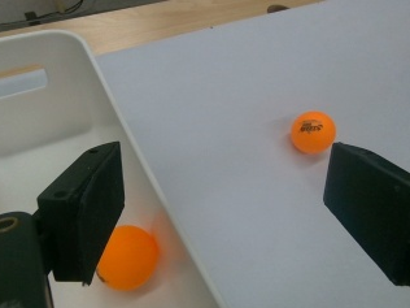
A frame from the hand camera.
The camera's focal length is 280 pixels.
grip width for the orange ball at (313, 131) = 4.0 cm
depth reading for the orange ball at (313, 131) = 25.3 cm
